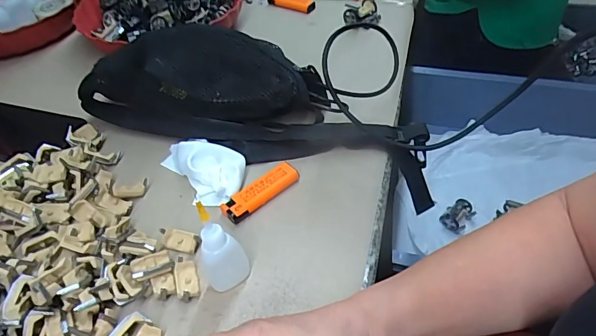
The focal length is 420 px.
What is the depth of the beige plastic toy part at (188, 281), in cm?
35.2
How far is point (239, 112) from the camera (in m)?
0.41
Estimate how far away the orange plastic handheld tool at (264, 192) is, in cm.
40.7
